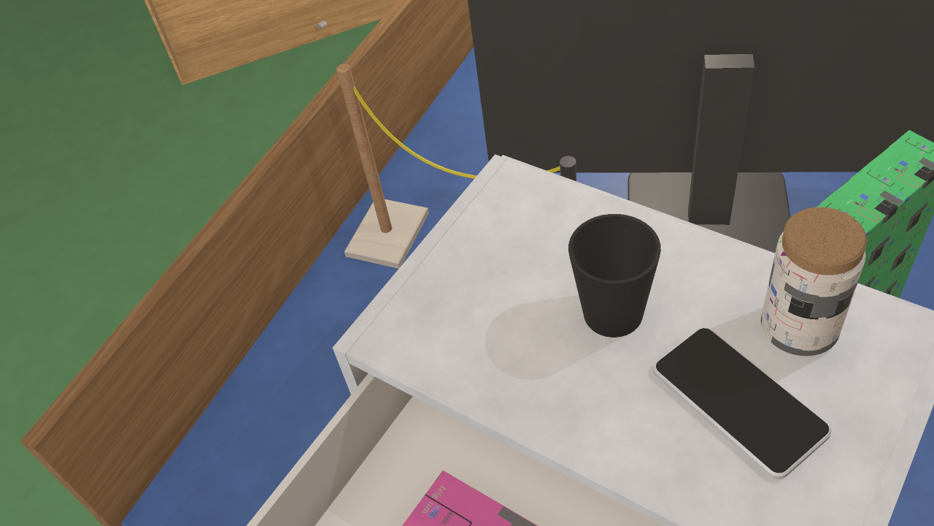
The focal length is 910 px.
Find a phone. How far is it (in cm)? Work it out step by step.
Pixel: (742, 402)
Opposite edges: (678, 344), (807, 457)
Span in pixels = √((807 - 678)² + (457 - 344)²) = 171 px
True span ≈ 14.2 cm
Distance from the camera = focal length · true span / span in pixels = 910 · 14.2 / 171 = 75.6 cm
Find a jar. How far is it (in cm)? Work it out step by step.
Pixel: (813, 280)
Opposite edges: (772, 267), (853, 294)
Span in pixels = √((853 - 772)² + (294 - 267)²) = 85 px
True span ≈ 6.5 cm
Distance from the camera = focal length · true span / span in pixels = 910 · 6.5 / 85 = 69.6 cm
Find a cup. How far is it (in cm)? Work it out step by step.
Pixel: (614, 259)
Opposite edges: (606, 214), (634, 330)
Span in pixels = √((634 - 606)² + (330 - 214)²) = 119 px
True span ≈ 10.8 cm
Distance from the camera = focal length · true span / span in pixels = 910 · 10.8 / 119 = 82.6 cm
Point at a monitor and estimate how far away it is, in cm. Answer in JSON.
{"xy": [705, 95], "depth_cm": 109.0}
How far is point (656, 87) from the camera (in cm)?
112.2
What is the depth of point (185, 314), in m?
1.081
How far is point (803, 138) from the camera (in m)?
1.159
